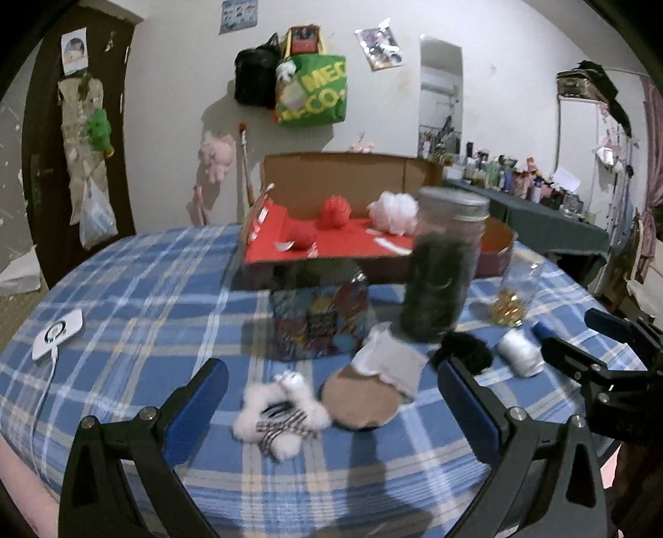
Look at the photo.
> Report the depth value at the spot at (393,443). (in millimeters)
132 millimeters
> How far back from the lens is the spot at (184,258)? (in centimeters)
34.6 centimeters
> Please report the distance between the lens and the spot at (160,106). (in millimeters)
896 millimeters
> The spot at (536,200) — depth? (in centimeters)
105.2 centimeters
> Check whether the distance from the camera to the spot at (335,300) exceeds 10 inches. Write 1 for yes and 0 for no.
0
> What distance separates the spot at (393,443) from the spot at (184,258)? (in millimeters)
371 millimeters
